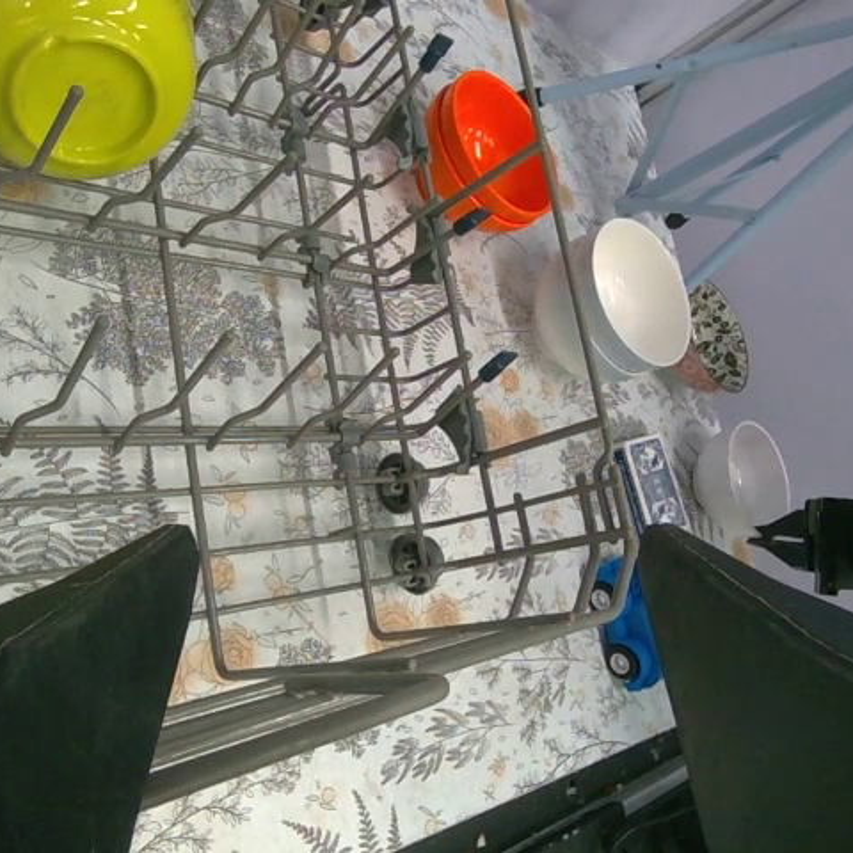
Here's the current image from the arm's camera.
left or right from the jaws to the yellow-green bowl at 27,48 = Left.
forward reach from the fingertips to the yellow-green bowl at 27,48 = 205 mm.
